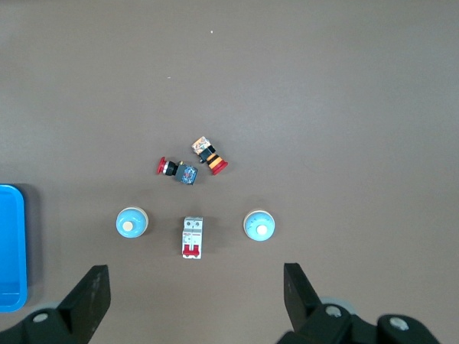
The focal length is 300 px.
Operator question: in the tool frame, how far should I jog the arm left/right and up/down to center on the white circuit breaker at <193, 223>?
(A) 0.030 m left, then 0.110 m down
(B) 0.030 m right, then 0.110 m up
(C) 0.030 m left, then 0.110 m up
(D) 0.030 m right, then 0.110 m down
(A)
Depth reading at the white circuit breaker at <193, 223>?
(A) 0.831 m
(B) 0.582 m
(B)
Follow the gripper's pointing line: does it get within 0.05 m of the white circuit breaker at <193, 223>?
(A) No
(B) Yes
(A)
